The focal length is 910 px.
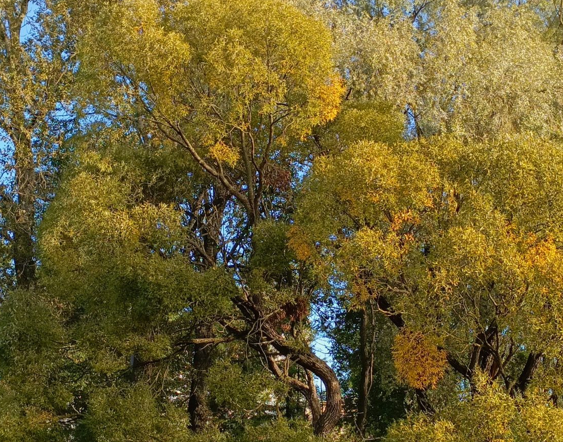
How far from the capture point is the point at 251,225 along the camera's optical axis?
1972 centimetres

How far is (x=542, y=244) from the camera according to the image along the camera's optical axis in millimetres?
14473

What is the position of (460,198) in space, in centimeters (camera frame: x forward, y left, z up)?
(1573, -311, 39)

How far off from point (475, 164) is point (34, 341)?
392 inches

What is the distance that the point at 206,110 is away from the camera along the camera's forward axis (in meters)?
18.5

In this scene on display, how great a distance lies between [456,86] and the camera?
19.8m

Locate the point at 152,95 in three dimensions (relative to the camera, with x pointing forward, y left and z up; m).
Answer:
(19.17, 2.57, 2.51)

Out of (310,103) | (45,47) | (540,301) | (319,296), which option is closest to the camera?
(540,301)

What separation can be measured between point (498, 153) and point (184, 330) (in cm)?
792

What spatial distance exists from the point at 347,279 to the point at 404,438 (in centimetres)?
333

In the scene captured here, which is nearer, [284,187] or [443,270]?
[443,270]

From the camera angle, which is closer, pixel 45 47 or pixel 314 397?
pixel 314 397

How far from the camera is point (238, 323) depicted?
2023cm

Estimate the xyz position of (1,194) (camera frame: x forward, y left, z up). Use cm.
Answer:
(2556, 740, 67)

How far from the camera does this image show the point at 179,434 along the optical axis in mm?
17769

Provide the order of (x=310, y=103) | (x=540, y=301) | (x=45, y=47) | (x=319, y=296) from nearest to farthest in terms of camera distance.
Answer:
(x=540, y=301)
(x=310, y=103)
(x=319, y=296)
(x=45, y=47)

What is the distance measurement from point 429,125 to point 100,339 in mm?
8278

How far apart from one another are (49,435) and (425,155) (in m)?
9.66

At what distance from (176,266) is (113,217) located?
60.1 inches

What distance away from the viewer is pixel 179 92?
1868 centimetres

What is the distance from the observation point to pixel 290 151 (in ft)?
66.2

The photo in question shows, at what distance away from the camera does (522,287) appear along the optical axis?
46.7 feet

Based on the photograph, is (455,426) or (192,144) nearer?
(455,426)
